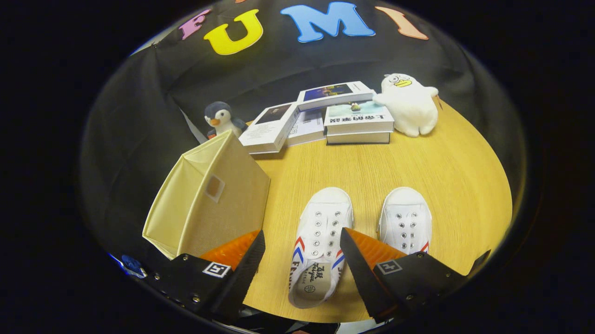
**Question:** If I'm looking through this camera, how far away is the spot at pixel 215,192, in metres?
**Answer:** The estimated depth of the spot at pixel 215,192 from the camera is 0.200 m.

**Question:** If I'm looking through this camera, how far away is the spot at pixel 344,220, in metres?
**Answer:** The estimated depth of the spot at pixel 344,220 from the camera is 0.202 m.

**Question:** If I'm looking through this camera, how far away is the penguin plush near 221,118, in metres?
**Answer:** The estimated depth of the penguin plush near 221,118 from the camera is 0.425 m.

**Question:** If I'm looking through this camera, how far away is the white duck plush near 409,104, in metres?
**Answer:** The estimated depth of the white duck plush near 409,104 from the camera is 0.259 m.

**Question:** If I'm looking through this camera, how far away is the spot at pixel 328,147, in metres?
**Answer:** The estimated depth of the spot at pixel 328,147 from the camera is 0.385 m.

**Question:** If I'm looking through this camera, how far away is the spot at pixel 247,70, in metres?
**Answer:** The estimated depth of the spot at pixel 247,70 from the camera is 0.551 m.

